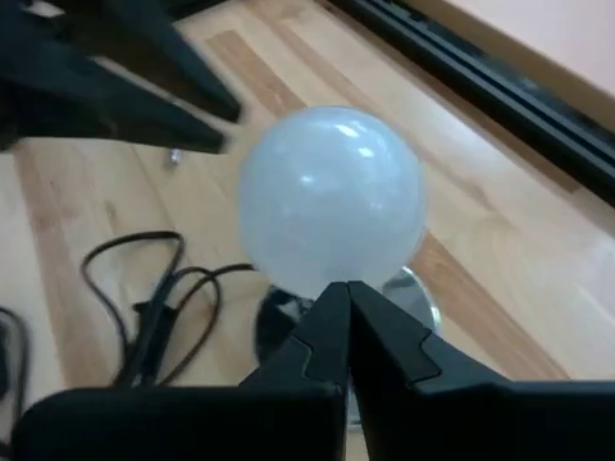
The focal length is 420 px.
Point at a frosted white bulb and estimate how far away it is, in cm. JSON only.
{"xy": [333, 187], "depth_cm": 10.9}
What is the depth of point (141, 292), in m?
0.264
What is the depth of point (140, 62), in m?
0.133
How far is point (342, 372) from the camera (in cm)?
6.3
